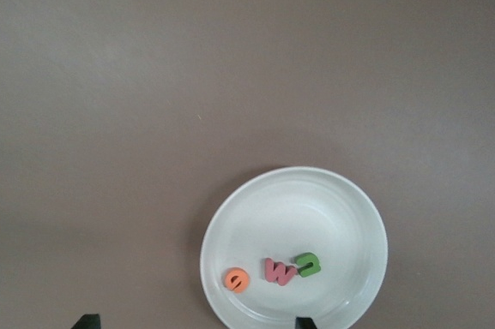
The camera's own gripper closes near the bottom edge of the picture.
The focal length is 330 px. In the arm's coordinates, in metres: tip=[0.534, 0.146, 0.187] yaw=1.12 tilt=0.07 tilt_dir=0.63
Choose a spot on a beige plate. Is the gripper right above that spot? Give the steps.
Beige plate: at (348, 220)
Spot straight below the gripper: (199, 232)
Error right in the picture: about 0.161 m
Error up in the picture: about 0.010 m
Picture right, in the arm's axes = (cos(yaw), sin(yaw)) = (cos(1.12), sin(1.12)) = (0.436, 0.900)
Picture up, in the arm's axes = (-sin(yaw), cos(yaw)) = (-0.900, 0.436)
Move = error right * picture right + error up * picture up = 0.161 * (0.436, 0.900) + 0.010 * (-0.900, 0.436) = (0.061, 0.149) m
Target = tip + move = (0.534, 0.146) + (0.061, 0.149) = (0.595, 0.295) m
Length of the move = sqrt(0.061^2 + 0.149^2) = 0.161 m
Lined up (within 0.02 m)? 0.161 >= 0.02, so no
